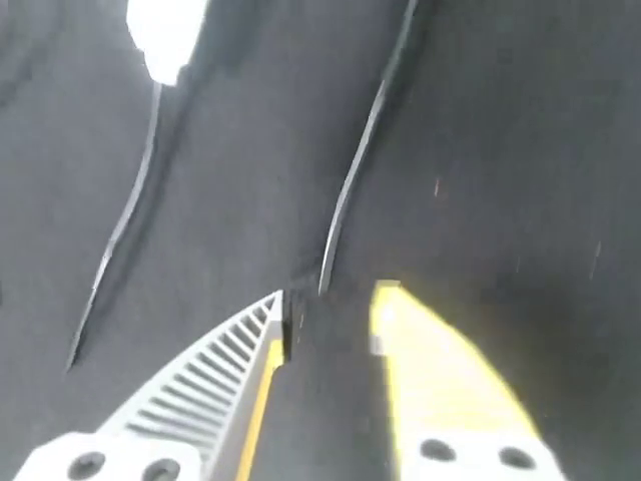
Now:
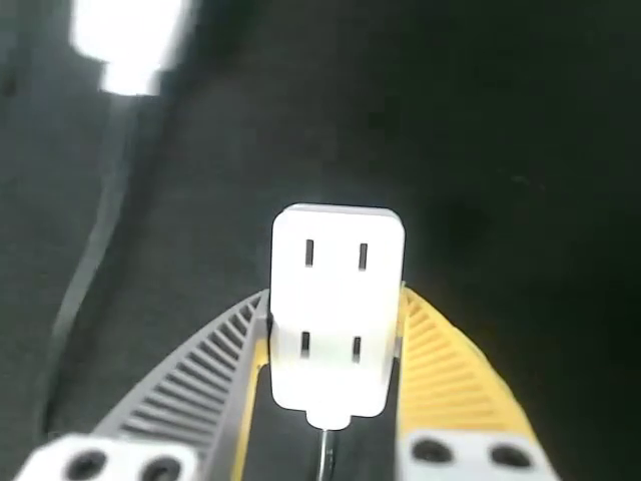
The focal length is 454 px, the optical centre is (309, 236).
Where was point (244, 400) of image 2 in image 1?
on the gripper
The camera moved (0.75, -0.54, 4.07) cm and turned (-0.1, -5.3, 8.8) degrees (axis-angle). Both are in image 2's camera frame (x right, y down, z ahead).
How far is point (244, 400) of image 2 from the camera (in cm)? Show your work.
In image 1: it moves with the camera, so can't triangulate
Estimated depth ~ 9.6 cm
